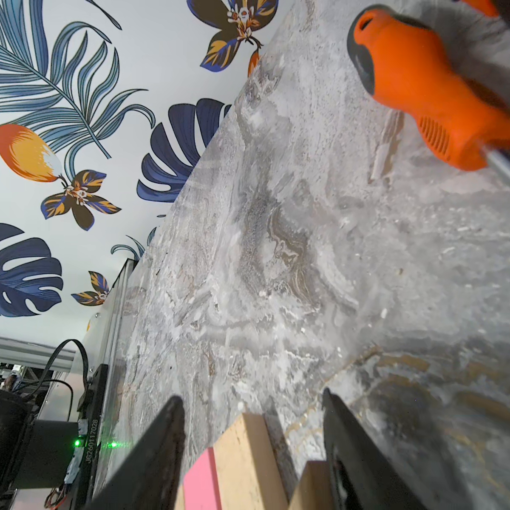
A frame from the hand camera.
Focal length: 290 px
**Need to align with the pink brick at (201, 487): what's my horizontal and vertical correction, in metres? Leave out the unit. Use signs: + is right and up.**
[-0.028, -0.077]

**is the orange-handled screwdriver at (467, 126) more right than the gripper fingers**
yes

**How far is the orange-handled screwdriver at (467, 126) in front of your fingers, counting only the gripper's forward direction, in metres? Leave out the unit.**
0.038

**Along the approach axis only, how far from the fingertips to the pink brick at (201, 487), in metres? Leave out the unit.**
0.016

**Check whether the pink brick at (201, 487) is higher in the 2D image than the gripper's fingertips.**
no

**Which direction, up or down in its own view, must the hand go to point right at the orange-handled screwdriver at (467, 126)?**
up

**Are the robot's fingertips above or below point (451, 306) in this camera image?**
below

